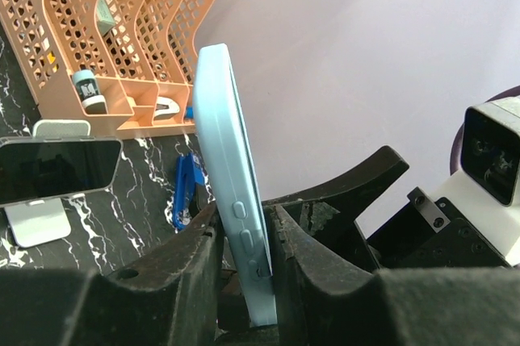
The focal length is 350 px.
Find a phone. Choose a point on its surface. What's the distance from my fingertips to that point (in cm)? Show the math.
Where the fingertips would meet: at (244, 211), depth ≈ 14.9 cm
Phone: at (229, 158), depth ≈ 9.7 cm
Forward = object depth - fingertip depth = 9.7 - 14.9 = -5.2 cm
Right of the fingertips ≈ -0.3 cm
Down from the fingertips ≈ -2.1 cm
Distance = √(forward² + right² + down²) = √((-5.2)² + (-0.3)² + (-2.1)²) = 5.6 cm
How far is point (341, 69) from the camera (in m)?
0.707
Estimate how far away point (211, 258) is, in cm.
10.6
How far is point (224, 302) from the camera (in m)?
0.229
